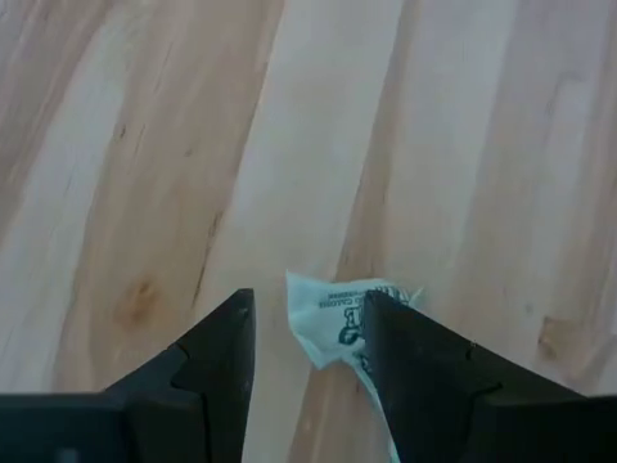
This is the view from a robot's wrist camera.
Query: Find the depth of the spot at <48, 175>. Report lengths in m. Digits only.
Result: 0.127
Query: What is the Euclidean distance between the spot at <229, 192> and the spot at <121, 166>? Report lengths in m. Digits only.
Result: 0.037
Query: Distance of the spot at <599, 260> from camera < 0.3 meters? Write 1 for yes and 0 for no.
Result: 1
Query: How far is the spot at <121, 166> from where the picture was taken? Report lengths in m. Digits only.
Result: 0.133
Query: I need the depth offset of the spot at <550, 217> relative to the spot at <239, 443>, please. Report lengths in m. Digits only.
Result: 0.095
